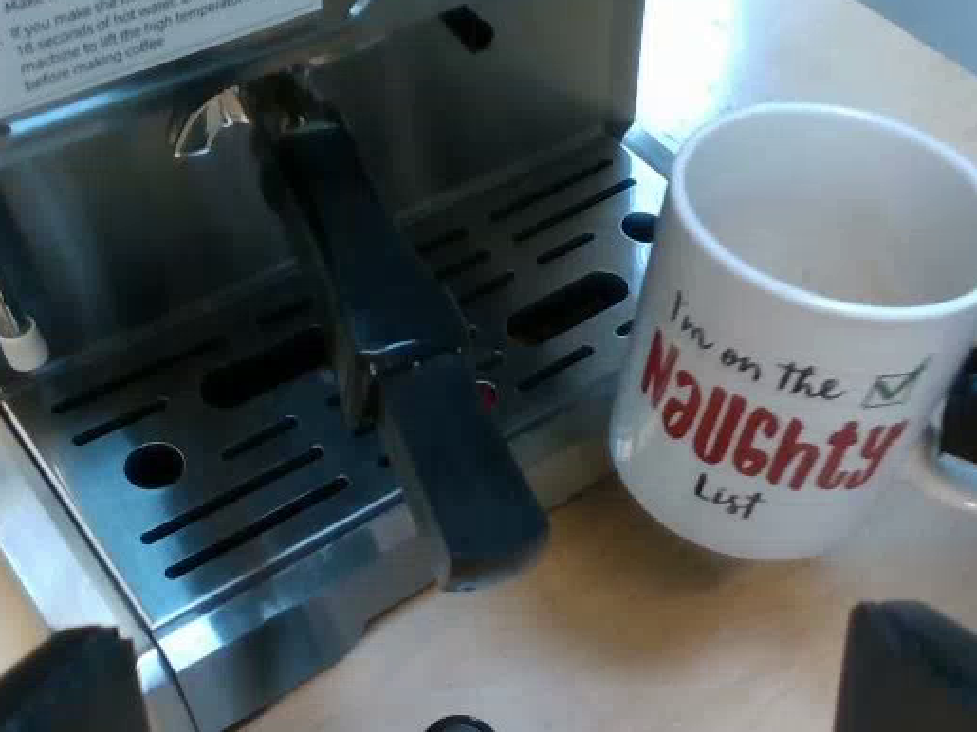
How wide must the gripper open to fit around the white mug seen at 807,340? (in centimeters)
8.4 cm
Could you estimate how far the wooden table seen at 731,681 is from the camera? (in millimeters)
407 mm
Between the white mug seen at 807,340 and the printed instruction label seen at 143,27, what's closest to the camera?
the printed instruction label
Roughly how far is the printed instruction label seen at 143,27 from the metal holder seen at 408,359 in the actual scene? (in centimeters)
7.7 cm
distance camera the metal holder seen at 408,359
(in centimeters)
22.7 cm
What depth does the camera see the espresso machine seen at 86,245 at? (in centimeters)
36.1 cm
